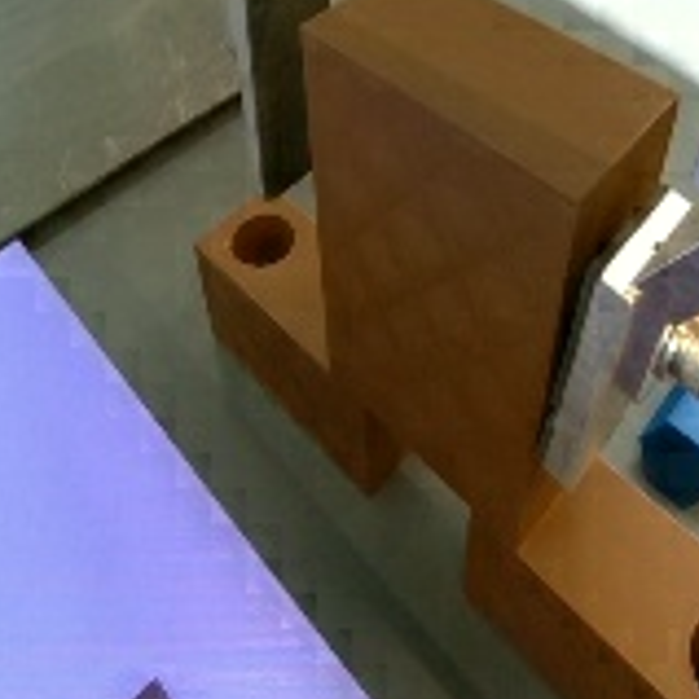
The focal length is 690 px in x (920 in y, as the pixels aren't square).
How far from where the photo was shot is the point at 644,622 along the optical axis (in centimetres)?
13.8

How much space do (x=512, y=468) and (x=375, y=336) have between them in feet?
0.12

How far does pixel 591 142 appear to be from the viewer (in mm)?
106

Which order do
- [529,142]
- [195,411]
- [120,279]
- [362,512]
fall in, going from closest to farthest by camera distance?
[529,142], [362,512], [195,411], [120,279]

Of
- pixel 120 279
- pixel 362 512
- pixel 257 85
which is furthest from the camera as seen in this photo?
pixel 120 279

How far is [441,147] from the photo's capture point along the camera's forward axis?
11.5 centimetres

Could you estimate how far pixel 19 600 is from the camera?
12.1cm

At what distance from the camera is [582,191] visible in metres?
0.10

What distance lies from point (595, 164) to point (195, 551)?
0.08 m

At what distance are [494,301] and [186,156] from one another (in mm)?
199

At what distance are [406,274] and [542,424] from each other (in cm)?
3.4

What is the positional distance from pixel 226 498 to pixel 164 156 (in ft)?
0.45

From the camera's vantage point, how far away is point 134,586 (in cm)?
12.1

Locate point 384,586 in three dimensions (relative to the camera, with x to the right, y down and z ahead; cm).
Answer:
(0.9, 4.7, 17.9)

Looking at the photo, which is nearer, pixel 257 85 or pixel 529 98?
pixel 529 98

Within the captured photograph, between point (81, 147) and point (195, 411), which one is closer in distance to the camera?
point (195, 411)

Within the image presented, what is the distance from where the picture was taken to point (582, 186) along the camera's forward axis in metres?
0.10

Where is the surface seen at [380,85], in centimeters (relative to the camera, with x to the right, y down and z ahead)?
(0.5, -3.3, 12.0)

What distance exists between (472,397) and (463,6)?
2.18 inches

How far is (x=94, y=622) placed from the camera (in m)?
0.12

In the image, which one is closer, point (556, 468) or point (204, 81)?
point (556, 468)

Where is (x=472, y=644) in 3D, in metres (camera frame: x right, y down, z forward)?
(0.031, 0.056, 0.168)

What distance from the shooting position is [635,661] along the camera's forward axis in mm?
133
